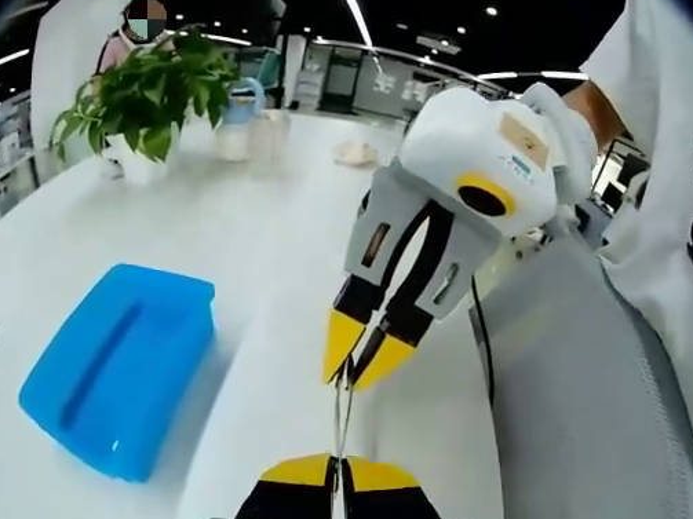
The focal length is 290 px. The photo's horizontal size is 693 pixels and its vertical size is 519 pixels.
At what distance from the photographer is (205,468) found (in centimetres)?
14.3

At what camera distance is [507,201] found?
10.1 centimetres

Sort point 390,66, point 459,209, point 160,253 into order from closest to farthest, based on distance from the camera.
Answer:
1. point 459,209
2. point 160,253
3. point 390,66

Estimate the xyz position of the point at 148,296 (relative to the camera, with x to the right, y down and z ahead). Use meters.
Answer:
(-0.194, 0.028, 0.236)

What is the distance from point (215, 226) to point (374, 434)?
0.34 metres

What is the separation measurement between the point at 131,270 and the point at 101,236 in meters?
0.22

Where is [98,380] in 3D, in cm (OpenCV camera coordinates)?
(-21.7, 9.2, 16.7)

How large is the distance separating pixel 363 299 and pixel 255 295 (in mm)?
170

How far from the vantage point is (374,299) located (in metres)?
0.16

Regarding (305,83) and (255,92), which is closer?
(255,92)

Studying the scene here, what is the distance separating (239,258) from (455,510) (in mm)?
342

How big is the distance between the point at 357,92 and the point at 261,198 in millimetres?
5900

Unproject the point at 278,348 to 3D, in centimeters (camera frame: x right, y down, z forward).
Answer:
(-6.0, 7.8, 24.2)

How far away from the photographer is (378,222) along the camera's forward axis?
15.6 centimetres

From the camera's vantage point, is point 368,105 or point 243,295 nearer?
point 243,295

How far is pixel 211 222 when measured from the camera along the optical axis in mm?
396

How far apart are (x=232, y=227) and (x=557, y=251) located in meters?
0.41

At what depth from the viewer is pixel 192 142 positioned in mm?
781

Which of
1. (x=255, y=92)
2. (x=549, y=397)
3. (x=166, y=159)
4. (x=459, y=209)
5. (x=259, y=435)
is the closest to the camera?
(x=459, y=209)

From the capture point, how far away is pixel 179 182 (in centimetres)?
51.1

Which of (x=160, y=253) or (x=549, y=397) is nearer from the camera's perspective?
(x=549, y=397)

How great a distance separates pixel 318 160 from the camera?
72.1cm

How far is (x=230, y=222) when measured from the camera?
0.40 meters
